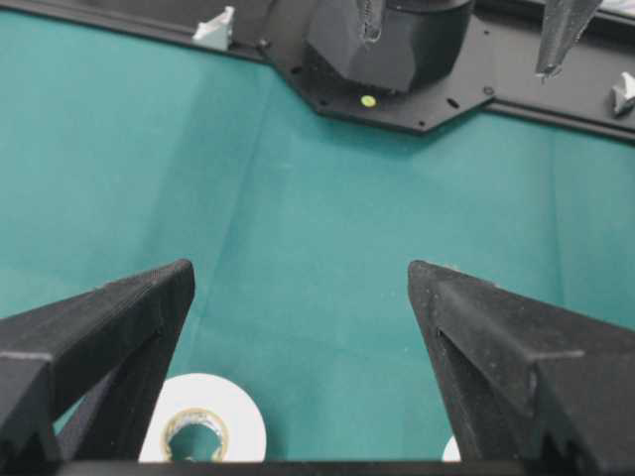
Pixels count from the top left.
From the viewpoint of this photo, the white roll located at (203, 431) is 0.35 m away.
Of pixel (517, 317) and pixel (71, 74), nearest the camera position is pixel (517, 317).
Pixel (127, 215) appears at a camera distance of 0.42 m.
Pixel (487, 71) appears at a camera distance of 0.52 m.
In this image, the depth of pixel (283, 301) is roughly 0.41 m.
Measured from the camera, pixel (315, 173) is 0.47 m away.
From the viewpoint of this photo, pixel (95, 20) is 0.50 m away.
